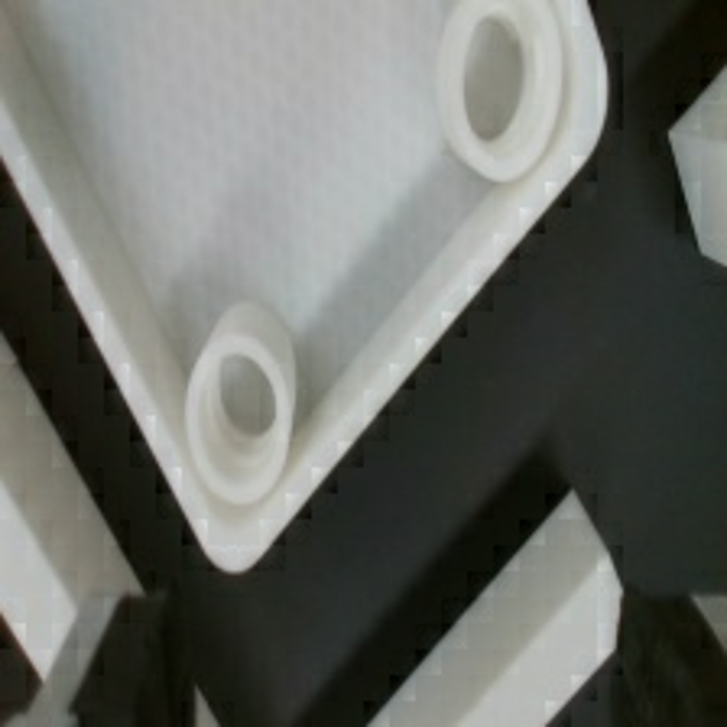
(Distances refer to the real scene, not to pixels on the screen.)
pixel <670, 300> → pixel <550, 111> length: 8.2 centimeters.
pixel <17, 439>/pixel <670, 300> closer to camera: Pixel <17, 439>.
lens-to-pixel <426, 660> distance: 21.2 centimeters.
pixel <199, 478>-to-pixel <533, 319> depth gap: 2.5 centimeters.
real distance pixel <63, 335> to pixel <199, 478>: 6.3 centimeters.
